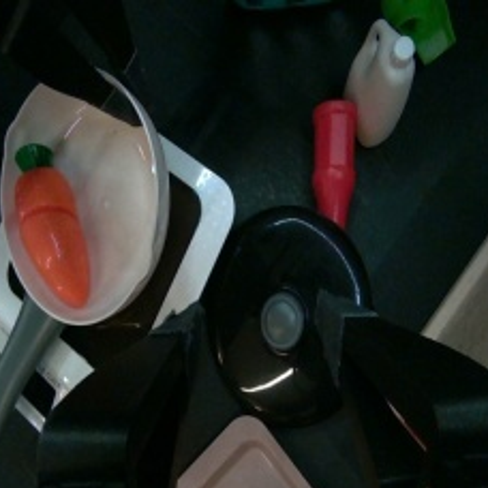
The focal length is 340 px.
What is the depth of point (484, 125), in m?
0.25
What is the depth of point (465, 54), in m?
0.26
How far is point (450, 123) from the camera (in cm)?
25.0
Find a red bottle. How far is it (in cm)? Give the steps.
Position in the image: (337, 157)
Edge pixels: (313, 163), (354, 163)
Span in pixels = 354 - 313 = 41 px
Actual span ≈ 2.8 cm
Depth = focal length * actual span / span in pixels = 340 * 2.8 / 41 = 23.2 cm
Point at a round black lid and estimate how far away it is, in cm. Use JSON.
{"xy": [285, 324], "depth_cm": 21.3}
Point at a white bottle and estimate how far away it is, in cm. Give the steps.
Position in the image: (386, 88)
Edge pixels: (350, 75), (407, 94)
Span in pixels = sqrt((407 - 350)^2 + (94 - 75)^2) = 60 px
Actual span ≈ 4.0 cm
Depth = focal length * actual span / span in pixels = 340 * 4.0 / 60 = 22.7 cm
